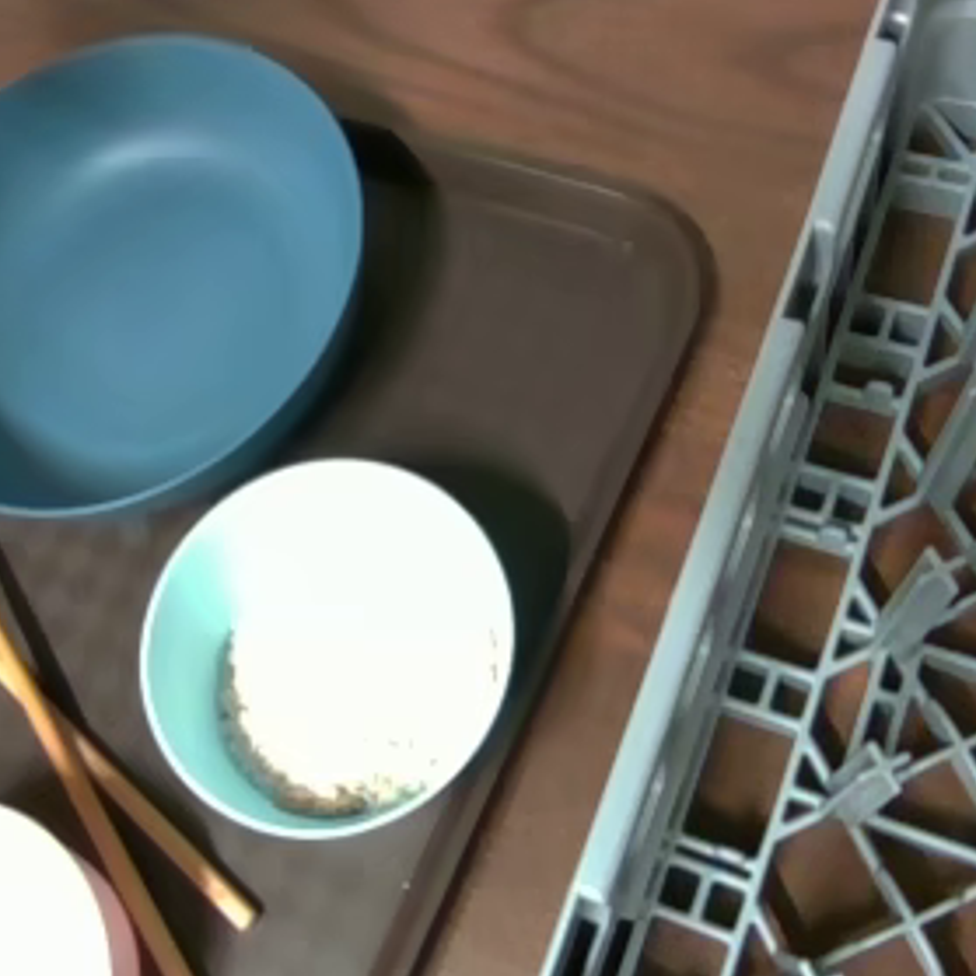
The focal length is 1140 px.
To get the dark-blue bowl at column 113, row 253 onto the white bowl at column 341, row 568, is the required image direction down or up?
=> Down
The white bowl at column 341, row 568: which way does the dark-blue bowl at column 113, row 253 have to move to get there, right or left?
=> Right
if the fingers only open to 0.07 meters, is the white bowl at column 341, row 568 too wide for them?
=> Yes
